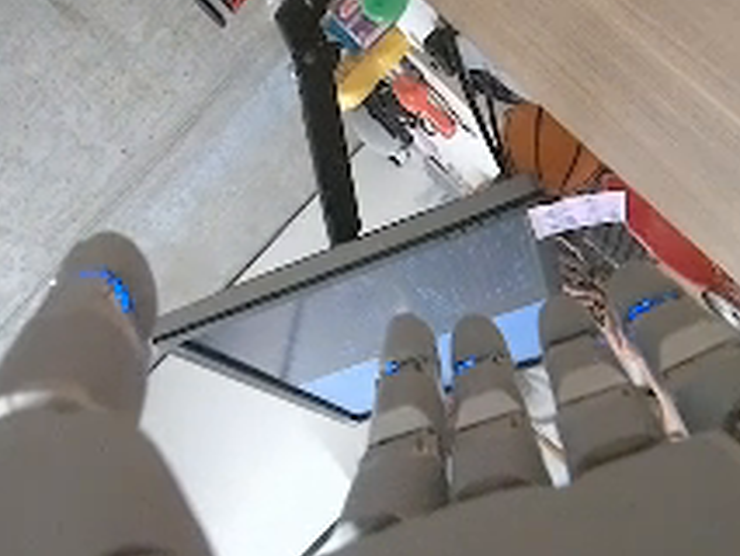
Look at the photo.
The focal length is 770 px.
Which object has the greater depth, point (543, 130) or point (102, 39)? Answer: point (102, 39)
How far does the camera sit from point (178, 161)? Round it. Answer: around 1.8 m
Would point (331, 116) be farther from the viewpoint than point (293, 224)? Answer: no
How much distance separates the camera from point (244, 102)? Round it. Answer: around 1.9 m
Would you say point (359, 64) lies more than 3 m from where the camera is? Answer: no
